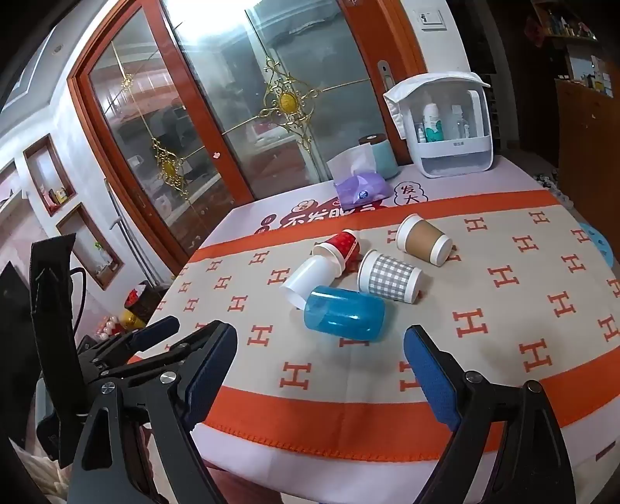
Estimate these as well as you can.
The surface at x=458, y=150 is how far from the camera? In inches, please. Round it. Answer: Approximately 21 inches.
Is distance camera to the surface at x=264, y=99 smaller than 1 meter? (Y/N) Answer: Y.
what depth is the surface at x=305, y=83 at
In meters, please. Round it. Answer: Approximately 0.65 meters.
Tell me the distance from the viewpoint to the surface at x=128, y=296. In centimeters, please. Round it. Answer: Approximately 130 centimeters.
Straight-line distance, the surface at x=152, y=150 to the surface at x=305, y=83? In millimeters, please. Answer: Approximately 870 millimeters.
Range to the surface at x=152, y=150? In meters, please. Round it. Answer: Approximately 0.91 meters.
